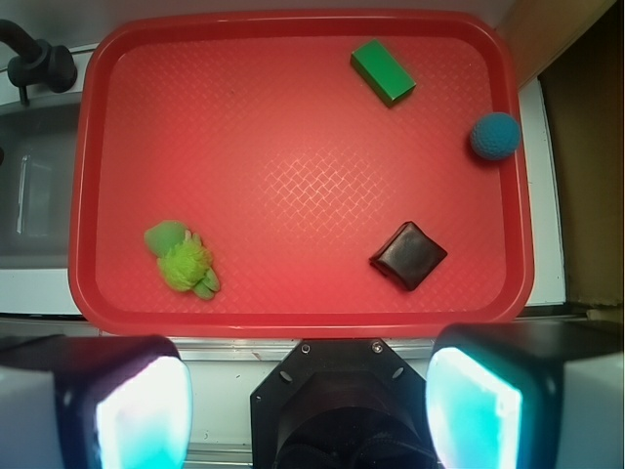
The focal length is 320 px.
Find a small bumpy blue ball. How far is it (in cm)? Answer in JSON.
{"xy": [495, 136], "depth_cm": 27.8}
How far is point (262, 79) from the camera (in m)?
0.316
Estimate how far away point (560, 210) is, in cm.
29.9
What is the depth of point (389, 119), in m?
0.310
